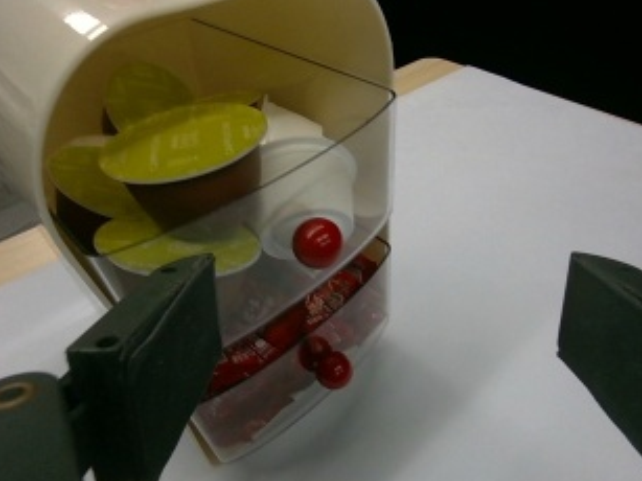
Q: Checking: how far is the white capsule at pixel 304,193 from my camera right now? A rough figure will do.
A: Roughly 15cm from the viewpoint.
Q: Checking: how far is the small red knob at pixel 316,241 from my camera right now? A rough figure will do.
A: Roughly 15cm from the viewpoint.
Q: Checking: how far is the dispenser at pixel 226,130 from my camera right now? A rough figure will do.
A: Roughly 16cm from the viewpoint.
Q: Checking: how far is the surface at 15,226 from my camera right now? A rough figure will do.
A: Roughly 156cm from the viewpoint.
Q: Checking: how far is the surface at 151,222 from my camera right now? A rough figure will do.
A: Roughly 16cm from the viewpoint.
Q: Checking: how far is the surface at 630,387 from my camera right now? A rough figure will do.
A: Roughly 7cm from the viewpoint.
